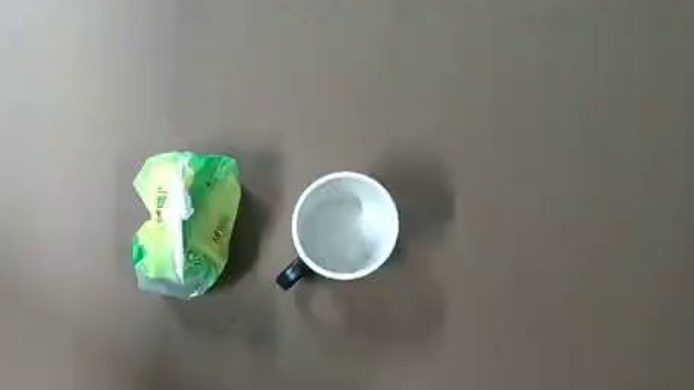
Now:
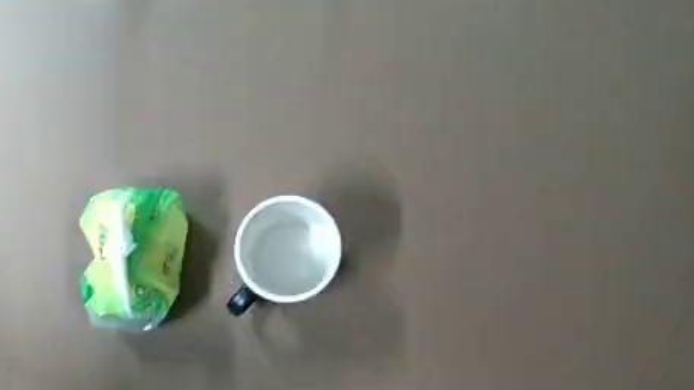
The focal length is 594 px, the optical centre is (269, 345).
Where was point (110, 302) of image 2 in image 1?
[161, 265]
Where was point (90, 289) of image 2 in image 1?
[142, 251]
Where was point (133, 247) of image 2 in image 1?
[191, 211]
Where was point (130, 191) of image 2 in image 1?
[189, 155]
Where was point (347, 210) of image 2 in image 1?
[404, 191]
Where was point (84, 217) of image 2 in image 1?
[140, 178]
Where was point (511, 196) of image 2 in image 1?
[567, 191]
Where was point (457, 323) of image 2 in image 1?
[502, 314]
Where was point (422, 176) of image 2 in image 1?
[480, 164]
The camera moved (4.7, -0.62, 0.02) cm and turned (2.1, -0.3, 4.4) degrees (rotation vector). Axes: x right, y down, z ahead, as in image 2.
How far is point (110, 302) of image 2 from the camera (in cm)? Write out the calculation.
Same point in image 1: (161, 265)
Lens distortion: small
Without the rotation = (161, 265) rotated by (-2.1, 0.3, -4.4) degrees = (160, 295)
Parallax in x = 160 - 110 = 50 px
Pixels from centre = 160 - 269 = -109 px
Depth = (focal length × move right - pixels from centre × move ahead) / parallax = (594 × 4.7 - (-109) × 0.02) / 50 = (2791.8 - (-2.18)) / 50 = 2793.98 / 50 = 55.9 cm
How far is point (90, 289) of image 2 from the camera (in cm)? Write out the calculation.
Same point in image 1: (142, 251)
Lens distortion: small
Without the rotation = (142, 251) rotated by (-2.1, 0.3, -4.4) degrees = (140, 283)
Parallax in x = 140 - 90 = 50 px
Pixels from centre = 140 - 269 = -129 px
Depth = (focal length × move right - pixels from centre × move ahead) / parallax = (594 × 4.7 - (-129) × 0.02) / 50 = (2791.8 - (-2.58)) / 50 = 2794.38 / 50 = 55.9 cm
